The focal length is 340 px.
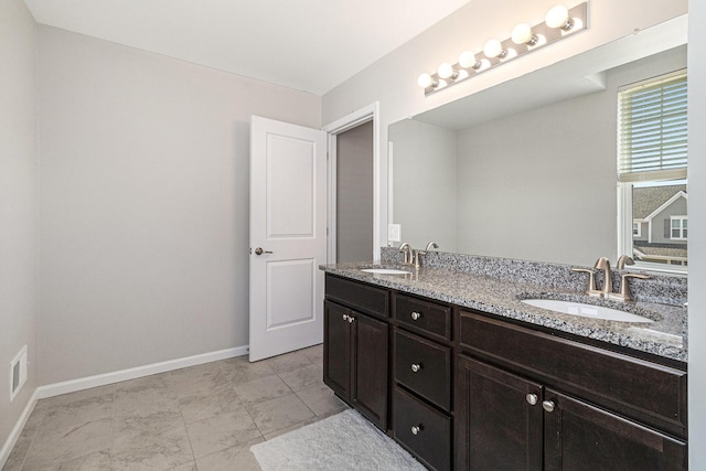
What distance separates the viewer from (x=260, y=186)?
2807 mm

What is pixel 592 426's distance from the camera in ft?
3.09

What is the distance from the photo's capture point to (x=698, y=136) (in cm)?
70

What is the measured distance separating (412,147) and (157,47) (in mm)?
1961

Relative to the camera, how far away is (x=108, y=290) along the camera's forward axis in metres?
2.41

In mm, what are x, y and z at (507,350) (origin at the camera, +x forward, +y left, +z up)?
(1145, -518, -383)

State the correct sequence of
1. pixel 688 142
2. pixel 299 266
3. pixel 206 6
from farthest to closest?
pixel 299 266 > pixel 206 6 > pixel 688 142

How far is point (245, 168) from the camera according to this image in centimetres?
295

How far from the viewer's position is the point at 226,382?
244 centimetres

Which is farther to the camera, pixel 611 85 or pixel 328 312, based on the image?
pixel 328 312

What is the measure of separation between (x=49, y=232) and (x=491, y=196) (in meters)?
2.73

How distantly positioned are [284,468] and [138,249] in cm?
184

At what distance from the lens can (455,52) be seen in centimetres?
203

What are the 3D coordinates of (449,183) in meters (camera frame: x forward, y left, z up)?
(2.03, -0.57, 0.31)

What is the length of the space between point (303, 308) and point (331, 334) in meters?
1.04

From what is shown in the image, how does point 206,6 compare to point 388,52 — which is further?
point 388,52

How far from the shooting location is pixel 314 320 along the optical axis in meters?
3.18

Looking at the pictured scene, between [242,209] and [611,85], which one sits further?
[242,209]

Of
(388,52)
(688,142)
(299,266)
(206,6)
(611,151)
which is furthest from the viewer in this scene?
(299,266)

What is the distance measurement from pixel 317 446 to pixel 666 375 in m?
1.49

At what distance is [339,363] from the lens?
6.70 ft

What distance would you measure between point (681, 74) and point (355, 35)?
1.76 meters

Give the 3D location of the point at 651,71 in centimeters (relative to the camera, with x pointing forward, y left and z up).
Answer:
(128, -111, 61)
